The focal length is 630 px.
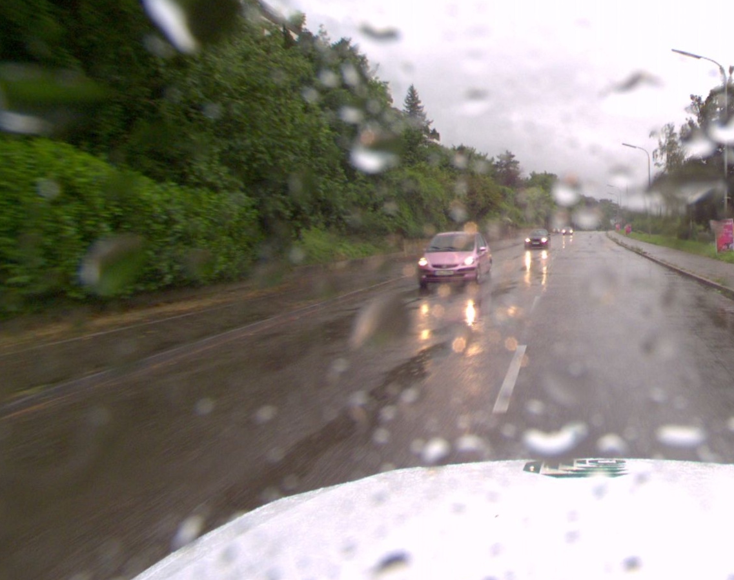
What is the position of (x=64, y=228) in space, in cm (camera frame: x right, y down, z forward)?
(-442, -102, 1169)

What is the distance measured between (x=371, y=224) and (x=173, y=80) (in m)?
15.6

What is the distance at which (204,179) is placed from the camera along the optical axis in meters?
14.9

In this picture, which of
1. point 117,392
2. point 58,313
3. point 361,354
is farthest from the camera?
point 58,313

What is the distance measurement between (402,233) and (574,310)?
21207 mm

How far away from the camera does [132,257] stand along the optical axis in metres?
13.2

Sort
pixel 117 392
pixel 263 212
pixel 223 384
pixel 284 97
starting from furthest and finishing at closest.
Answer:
pixel 284 97 > pixel 263 212 > pixel 223 384 > pixel 117 392

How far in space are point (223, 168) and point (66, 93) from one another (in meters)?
3.69

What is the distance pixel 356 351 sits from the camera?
8693 mm

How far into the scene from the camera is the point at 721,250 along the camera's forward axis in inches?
916

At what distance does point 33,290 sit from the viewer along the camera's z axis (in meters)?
11.6

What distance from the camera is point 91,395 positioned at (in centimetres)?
774

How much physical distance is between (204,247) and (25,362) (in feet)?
19.5

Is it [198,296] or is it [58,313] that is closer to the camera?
[58,313]

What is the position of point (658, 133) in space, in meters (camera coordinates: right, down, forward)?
(33.72, -17.88, 66.51)

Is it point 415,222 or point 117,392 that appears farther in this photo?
point 415,222

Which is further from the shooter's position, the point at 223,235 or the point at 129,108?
the point at 223,235

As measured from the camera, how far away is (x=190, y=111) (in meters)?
16.8

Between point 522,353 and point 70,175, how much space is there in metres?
7.86

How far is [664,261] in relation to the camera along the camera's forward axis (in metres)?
23.3

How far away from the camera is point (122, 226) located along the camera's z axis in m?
12.7

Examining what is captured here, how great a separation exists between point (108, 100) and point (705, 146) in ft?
131

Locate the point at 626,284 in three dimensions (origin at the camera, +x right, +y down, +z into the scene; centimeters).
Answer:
(690, -4, 1583)
